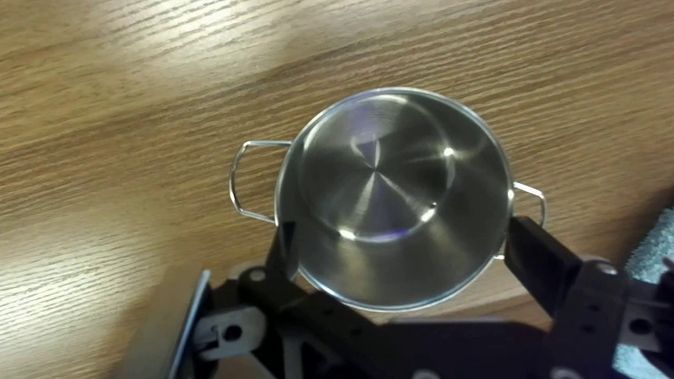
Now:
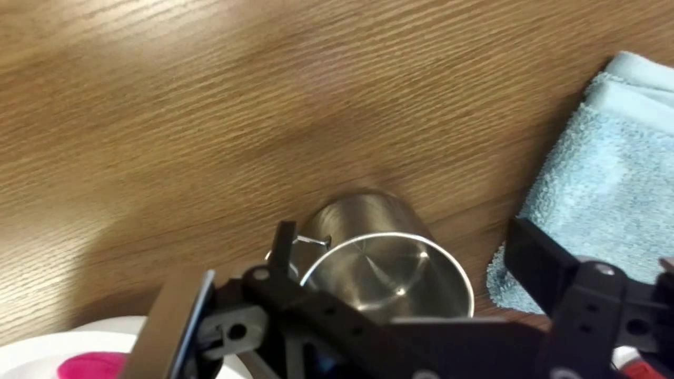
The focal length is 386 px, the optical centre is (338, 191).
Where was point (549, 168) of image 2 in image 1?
[638, 268]
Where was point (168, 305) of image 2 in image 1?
on the gripper
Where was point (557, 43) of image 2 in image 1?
[652, 136]
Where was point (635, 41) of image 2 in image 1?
out of view
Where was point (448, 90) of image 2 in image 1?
[529, 175]
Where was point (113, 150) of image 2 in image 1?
[180, 209]
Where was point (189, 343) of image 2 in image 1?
on the gripper
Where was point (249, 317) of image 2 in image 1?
on the gripper
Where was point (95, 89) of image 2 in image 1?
[173, 149]
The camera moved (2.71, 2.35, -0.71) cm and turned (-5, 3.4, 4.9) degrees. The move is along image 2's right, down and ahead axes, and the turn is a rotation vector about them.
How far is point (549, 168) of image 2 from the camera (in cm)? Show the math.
In image 1: (638, 268)
Lens distortion: small
With the camera's turn undone = (638, 268) rotated by (5, -3.4, -4.9) degrees = (604, 208)
Disparity in x = 604 - 549 = 55 px
Pixels from centre = 604 - 338 = 266 px
Depth = (focal length * move right - pixels from centre * move ahead) / disparity = (386 * 2.71 - 266 * (-0.71)) / 55 = (1046.06 - (-188.86)) / 55 = 1234.92 / 55 = 22.5 cm
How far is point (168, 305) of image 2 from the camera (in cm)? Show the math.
In image 1: it moves with the camera, so can't triangulate
Depth ≈ 9.8 cm
